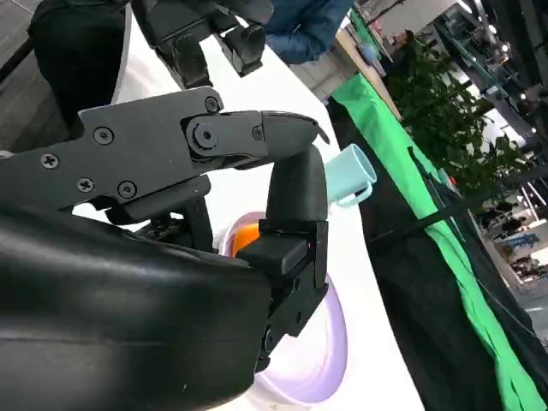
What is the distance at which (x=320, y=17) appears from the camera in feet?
2.761

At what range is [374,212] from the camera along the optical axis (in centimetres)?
87.9

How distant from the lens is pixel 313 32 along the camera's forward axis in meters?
0.866

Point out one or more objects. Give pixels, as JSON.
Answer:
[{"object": "plate", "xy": [318, 363]}]

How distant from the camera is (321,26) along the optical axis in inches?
33.71
